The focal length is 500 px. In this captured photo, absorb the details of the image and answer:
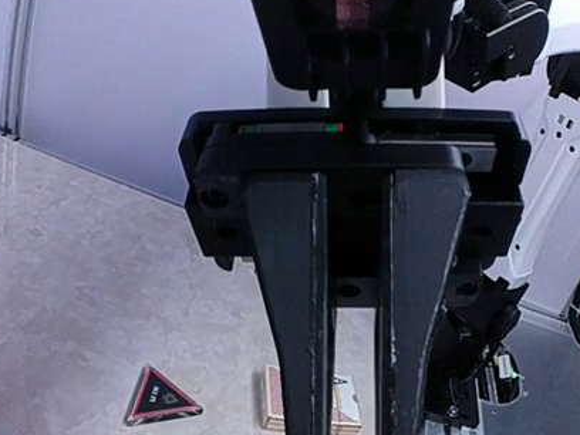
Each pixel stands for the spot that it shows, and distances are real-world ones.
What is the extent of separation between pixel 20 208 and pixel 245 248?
555 millimetres

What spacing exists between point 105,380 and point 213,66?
455 millimetres

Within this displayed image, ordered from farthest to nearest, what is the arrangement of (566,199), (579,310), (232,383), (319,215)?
1. (579,310)
2. (566,199)
3. (232,383)
4. (319,215)

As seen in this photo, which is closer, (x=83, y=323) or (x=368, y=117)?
(x=368, y=117)

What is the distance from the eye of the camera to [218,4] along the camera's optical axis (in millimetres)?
652

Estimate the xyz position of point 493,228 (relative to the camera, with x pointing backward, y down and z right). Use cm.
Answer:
(-14.3, 0.3, 6.1)

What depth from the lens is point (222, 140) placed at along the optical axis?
0.141 meters

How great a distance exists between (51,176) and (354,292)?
64.4cm

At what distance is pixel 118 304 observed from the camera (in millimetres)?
509

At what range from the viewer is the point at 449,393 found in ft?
1.656

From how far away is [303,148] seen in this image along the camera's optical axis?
0.441ft

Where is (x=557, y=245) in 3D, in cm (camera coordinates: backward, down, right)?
(-68.9, 4.1, 40.6)

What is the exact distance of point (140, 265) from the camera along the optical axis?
577 millimetres

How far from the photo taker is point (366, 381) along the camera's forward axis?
0.513 meters

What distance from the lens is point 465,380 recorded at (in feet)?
1.719

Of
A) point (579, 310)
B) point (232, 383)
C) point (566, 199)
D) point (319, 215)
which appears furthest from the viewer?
point (579, 310)

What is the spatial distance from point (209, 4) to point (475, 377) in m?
0.596

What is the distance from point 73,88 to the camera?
0.762 meters

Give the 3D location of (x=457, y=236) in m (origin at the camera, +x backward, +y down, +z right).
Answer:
(-0.120, 0.005, 0.041)

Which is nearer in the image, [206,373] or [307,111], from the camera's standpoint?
[307,111]

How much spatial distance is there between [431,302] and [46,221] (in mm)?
588

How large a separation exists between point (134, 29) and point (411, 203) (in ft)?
2.260

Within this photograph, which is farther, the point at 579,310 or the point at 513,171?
the point at 579,310
